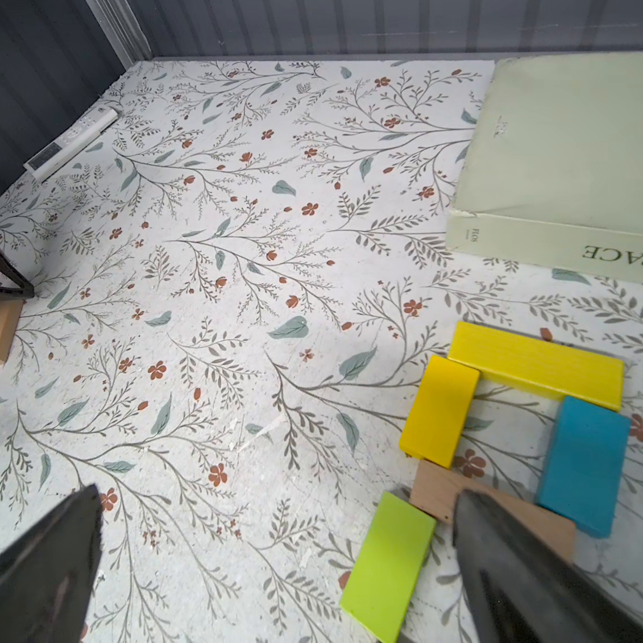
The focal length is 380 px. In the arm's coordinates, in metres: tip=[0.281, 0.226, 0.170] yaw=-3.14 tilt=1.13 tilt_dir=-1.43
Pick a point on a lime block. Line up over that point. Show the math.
Lime block: at (390, 563)
Where the gripper would land: (357, 565)
Error right in the image ≈ 0.018 m
Error up in the image ≈ 0.001 m
Image right, in the arm's axes = (cos(yaw), sin(yaw)) = (cos(-3.14), sin(-3.14)) = (-1.000, -0.002)
Image up, in the arm's axes = (-sin(yaw), cos(yaw)) = (0.002, -1.000)
Move = error right * image right + error up * image up = 0.018 * (-1.000, -0.002) + 0.001 * (0.002, -1.000) = (-0.018, -0.001) m
Goal = tip + move = (0.281, 0.226) + (-0.018, -0.001) = (0.263, 0.225) m
Length of the move = sqrt((-0.018)^2 + (-0.001)^2) = 0.018 m
Lined up to begin with (within 0.02 m)? 0.018 < 0.02, so yes
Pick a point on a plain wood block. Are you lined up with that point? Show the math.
Plain wood block: at (432, 489)
Where the gripper would land: (357, 565)
Error right in the image ≈ 0.046 m
Error up in the image ≈ 0.033 m
Image right, in the arm's axes = (cos(yaw), sin(yaw)) = (cos(-3.14), sin(-3.14)) = (-1.000, -0.002)
Image up, in the arm's axes = (-sin(yaw), cos(yaw)) = (0.002, -1.000)
Move = error right * image right + error up * image up = 0.046 * (-1.000, -0.002) + 0.033 * (0.002, -1.000) = (-0.046, -0.033) m
Goal = tip + move = (0.281, 0.226) + (-0.046, -0.033) = (0.235, 0.193) m
Length of the move = sqrt((-0.046)^2 + (-0.033)^2) = 0.057 m
Lined up (within 0.02 m)? 0.057 >= 0.02, so no
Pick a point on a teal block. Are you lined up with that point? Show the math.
Teal block: at (585, 463)
Where the gripper would land: (357, 565)
Error right in the image ≈ 0.124 m
Error up in the image ≈ 0.041 m
Image right, in the arm's axes = (cos(yaw), sin(yaw)) = (cos(-3.14), sin(-3.14)) = (-1.000, -0.002)
Image up, in the arm's axes = (-sin(yaw), cos(yaw)) = (0.002, -1.000)
Move = error right * image right + error up * image up = 0.124 * (-1.000, -0.002) + 0.041 * (0.002, -1.000) = (-0.124, -0.041) m
Goal = tip + move = (0.281, 0.226) + (-0.124, -0.041) = (0.157, 0.185) m
Length of the move = sqrt((-0.124)^2 + (-0.041)^2) = 0.131 m
Lined up (within 0.02 m)? 0.131 >= 0.02, so no
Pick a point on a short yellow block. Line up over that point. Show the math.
Short yellow block: at (441, 410)
Where the gripper would land: (357, 565)
Error right in the image ≈ 0.060 m
Error up in the image ≈ 0.074 m
Image right, in the arm's axes = (cos(yaw), sin(yaw)) = (cos(-3.14), sin(-3.14)) = (-1.000, -0.002)
Image up, in the arm's axes = (-sin(yaw), cos(yaw)) = (0.002, -1.000)
Move = error right * image right + error up * image up = 0.060 * (-1.000, -0.002) + 0.074 * (0.002, -1.000) = (-0.060, -0.074) m
Goal = tip + move = (0.281, 0.226) + (-0.060, -0.074) = (0.221, 0.152) m
Length of the move = sqrt((-0.060)^2 + (-0.074)^2) = 0.095 m
Lined up to begin with (within 0.02 m)? 0.095 >= 0.02, so no
